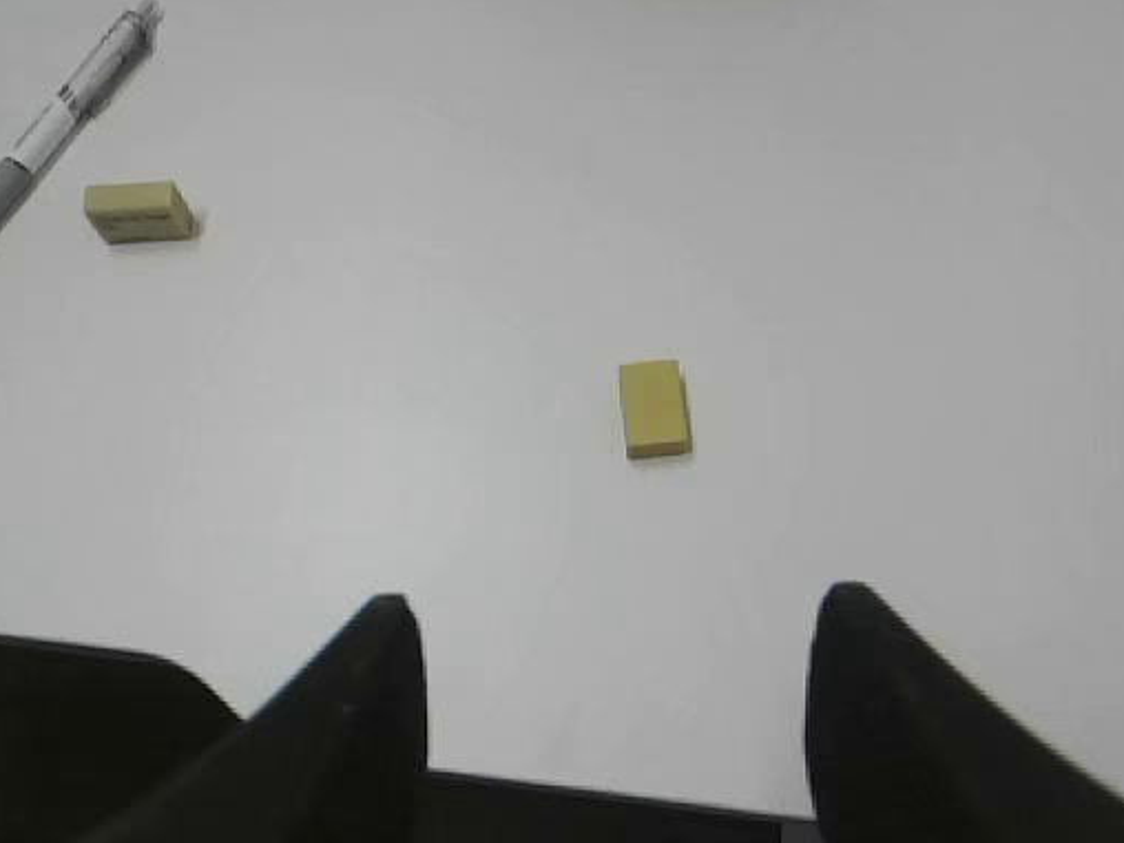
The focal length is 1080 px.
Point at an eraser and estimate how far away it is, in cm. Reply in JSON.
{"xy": [653, 388], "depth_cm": 37.2}
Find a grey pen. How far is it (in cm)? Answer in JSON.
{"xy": [127, 40], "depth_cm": 44.1}
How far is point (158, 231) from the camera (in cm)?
40.4
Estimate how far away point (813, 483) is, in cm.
36.9
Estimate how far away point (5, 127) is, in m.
0.43
